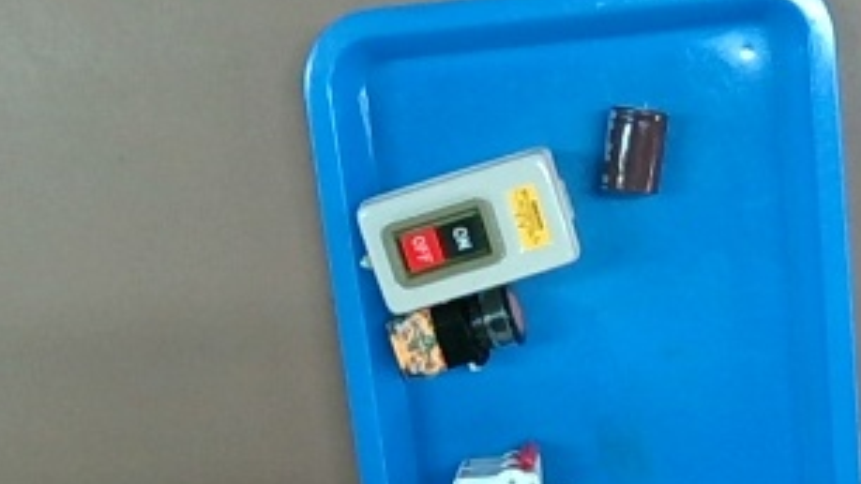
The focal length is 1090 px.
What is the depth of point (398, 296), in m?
0.534
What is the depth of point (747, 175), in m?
0.575
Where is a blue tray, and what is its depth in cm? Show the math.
Pixel: (679, 381)
Edges: (339, 330), (848, 278)
Size in pixels = sqrt((848 - 339)^2 + (330 - 278)^2) = 512 px
Actual size ≈ 26.2 cm
Distance = focal length * actual size / size in pixels = 1090 * 26.2 / 512 = 55.8 cm
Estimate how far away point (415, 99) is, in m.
0.568
